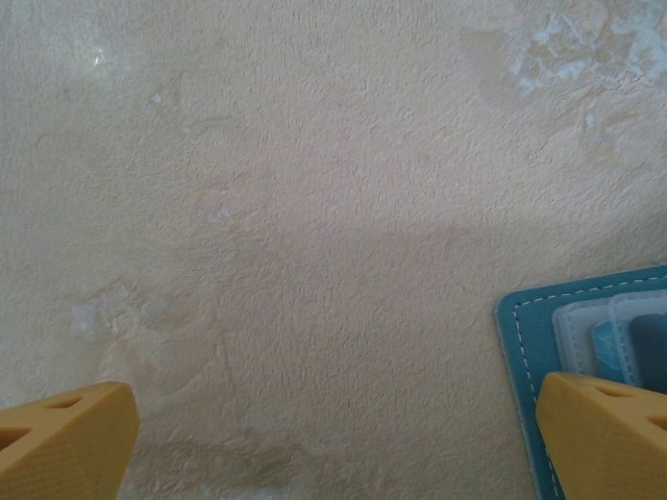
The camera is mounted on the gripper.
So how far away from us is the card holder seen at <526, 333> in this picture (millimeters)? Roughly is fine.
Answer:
95 mm
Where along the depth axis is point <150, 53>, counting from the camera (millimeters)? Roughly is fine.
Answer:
109 mm
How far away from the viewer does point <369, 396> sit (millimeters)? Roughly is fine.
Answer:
99 mm
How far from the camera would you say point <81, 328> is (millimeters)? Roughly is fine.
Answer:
105 mm
